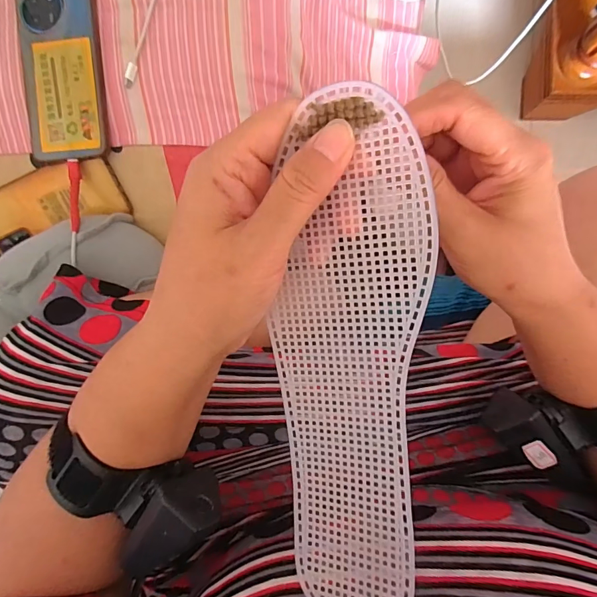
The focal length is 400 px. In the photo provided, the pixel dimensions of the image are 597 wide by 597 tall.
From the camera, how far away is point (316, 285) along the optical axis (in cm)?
18.8

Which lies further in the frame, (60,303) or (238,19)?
(238,19)

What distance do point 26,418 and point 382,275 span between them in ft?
0.834

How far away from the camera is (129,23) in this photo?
1.232ft

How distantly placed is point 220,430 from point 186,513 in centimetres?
9.1

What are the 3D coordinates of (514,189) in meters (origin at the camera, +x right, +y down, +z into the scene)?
(0.102, -0.052, 0.195)

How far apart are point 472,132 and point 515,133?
0.018 m

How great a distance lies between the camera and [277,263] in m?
0.167

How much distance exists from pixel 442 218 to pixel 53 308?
29.2 cm

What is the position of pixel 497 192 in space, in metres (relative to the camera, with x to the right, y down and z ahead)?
(0.097, -0.052, 0.201)

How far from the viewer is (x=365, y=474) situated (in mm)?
194

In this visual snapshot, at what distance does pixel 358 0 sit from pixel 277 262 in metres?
0.421

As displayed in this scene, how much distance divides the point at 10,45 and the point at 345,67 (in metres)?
0.339

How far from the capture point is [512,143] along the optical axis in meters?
0.188

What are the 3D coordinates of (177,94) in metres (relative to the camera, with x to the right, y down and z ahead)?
(-0.118, -0.198, 0.386)

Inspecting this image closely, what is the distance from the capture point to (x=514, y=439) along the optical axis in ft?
0.847

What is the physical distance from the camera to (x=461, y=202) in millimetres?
209

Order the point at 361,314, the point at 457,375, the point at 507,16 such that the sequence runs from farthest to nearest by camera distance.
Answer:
the point at 507,16 → the point at 457,375 → the point at 361,314

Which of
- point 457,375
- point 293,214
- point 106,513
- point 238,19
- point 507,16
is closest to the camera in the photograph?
point 293,214

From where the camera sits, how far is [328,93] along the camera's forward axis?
0.163 metres

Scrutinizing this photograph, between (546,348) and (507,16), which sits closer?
(546,348)

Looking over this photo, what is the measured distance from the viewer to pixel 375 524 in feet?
0.627

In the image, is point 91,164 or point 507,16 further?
point 507,16
